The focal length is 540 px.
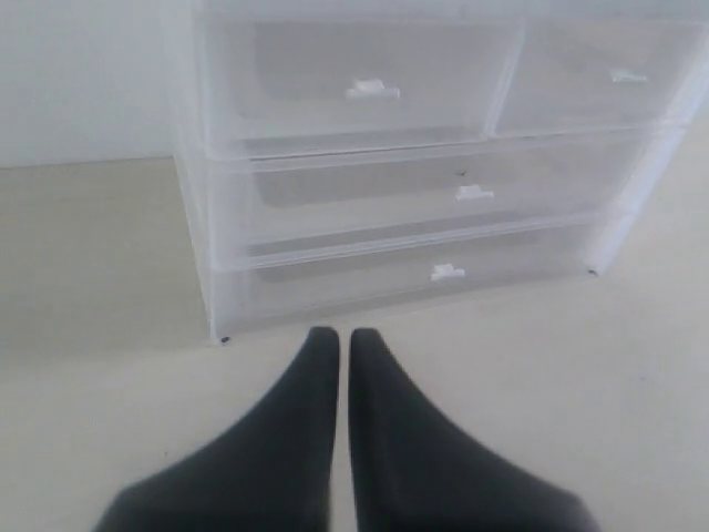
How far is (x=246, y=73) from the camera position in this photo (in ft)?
0.910

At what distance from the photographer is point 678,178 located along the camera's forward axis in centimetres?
66.8

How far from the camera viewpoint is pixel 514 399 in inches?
15.21

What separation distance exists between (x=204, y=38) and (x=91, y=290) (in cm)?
25.0

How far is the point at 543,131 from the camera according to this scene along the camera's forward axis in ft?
1.237

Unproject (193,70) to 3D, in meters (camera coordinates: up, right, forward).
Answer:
(0.086, -0.080, 0.277)

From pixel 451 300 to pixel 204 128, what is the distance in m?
0.258

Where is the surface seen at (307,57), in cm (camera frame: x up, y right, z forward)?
(9.5, -2.3, 28.2)

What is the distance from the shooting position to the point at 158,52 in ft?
1.607

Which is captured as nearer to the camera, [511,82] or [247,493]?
[247,493]

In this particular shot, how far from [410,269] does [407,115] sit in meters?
0.138

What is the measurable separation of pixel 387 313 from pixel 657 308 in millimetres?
239

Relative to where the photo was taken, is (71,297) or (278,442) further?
(71,297)

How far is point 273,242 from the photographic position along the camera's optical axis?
35.6 centimetres

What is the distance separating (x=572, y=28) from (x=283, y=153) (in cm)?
18.8

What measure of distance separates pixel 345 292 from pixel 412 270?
0.184 feet

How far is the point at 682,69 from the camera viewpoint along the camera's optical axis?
0.386 metres

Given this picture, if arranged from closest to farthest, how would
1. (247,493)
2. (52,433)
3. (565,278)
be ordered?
(247,493) → (52,433) → (565,278)

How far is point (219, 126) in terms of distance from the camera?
0.955 ft

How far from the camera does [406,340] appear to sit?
41.9 centimetres

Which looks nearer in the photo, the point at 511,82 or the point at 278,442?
the point at 278,442

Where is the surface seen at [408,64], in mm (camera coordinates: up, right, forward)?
(99, 31, 307)

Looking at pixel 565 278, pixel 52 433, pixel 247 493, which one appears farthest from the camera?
pixel 565 278
